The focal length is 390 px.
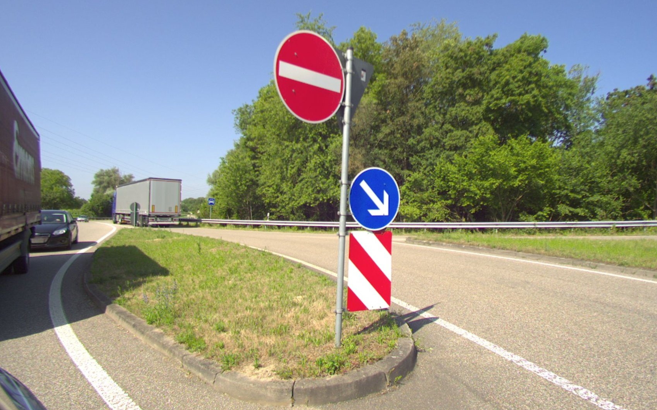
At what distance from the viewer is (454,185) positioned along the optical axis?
28898 millimetres

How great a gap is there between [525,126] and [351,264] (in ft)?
95.9

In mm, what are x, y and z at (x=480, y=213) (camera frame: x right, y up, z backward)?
(13915, -794, -35308)

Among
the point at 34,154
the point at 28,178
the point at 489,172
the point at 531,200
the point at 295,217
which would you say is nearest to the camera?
the point at 28,178

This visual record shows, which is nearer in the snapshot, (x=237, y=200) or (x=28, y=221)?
(x=28, y=221)

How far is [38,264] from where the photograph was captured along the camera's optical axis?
35.1 feet

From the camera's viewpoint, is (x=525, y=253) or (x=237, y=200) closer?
(x=525, y=253)

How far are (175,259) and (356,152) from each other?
21966 mm

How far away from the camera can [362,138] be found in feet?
116

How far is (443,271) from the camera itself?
8.60 m

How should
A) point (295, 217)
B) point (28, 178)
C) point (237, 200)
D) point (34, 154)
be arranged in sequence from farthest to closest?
point (237, 200)
point (295, 217)
point (34, 154)
point (28, 178)

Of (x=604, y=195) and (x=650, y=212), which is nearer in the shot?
(x=650, y=212)

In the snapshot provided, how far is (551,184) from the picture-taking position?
27.0 m

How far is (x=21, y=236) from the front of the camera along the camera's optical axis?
28.9 ft

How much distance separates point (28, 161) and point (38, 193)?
2.44 m

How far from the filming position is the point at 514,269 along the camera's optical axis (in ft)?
29.2

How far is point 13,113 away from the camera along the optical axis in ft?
23.4

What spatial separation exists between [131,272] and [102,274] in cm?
53

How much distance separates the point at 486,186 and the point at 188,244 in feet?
67.8

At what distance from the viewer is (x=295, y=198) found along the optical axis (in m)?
32.3

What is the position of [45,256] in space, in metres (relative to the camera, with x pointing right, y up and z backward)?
(-9.11, -1.63, -12.47)

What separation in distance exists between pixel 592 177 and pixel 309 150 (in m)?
20.5

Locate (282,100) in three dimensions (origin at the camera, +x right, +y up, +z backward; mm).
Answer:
(-354, 789, -2983)
